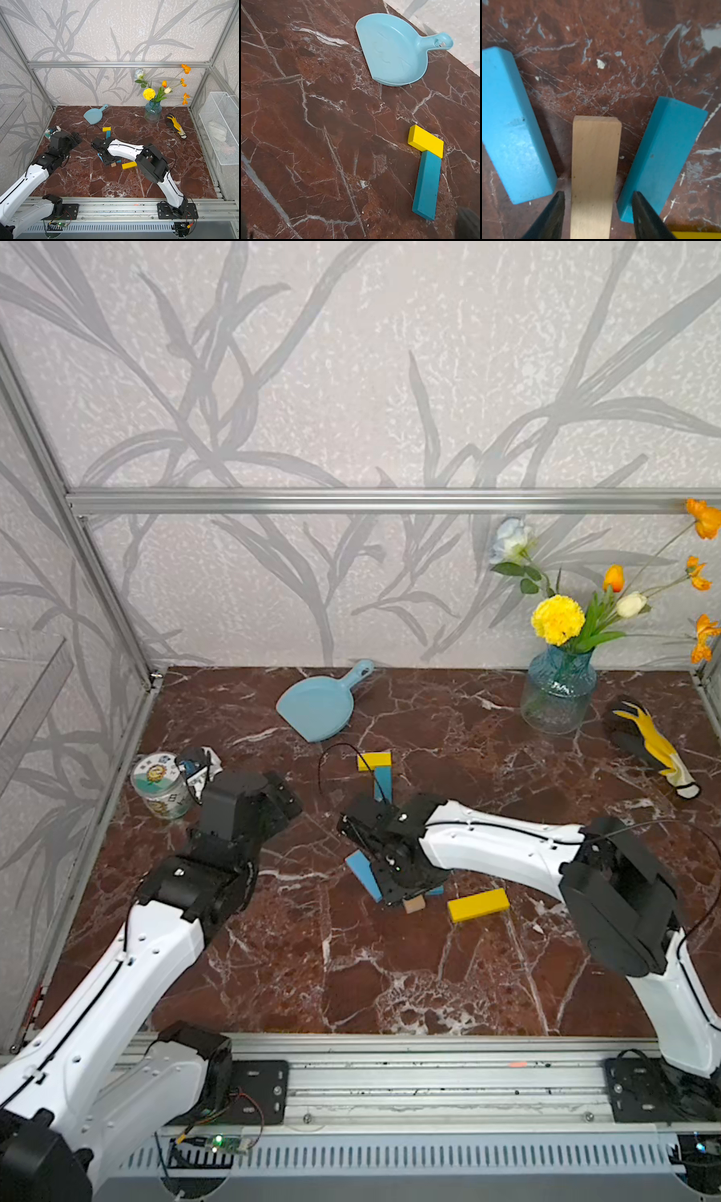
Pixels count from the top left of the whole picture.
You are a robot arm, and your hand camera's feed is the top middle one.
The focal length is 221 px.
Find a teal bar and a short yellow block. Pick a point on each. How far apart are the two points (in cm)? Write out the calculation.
Teal bar: pixel (427, 185), depth ≈ 32.8 cm
Short yellow block: pixel (426, 141), depth ≈ 36.1 cm
Offset in the image plane ≈ 5.6 cm
Depth offset = 36.1 - 32.8 = 3.3 cm
Straight-line distance = √(offset in the image plane² + depth offset²) = √(5.6² + 3.3²) = 6.5 cm
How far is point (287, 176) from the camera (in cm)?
26.7
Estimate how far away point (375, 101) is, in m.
0.37
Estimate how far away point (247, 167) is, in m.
0.25
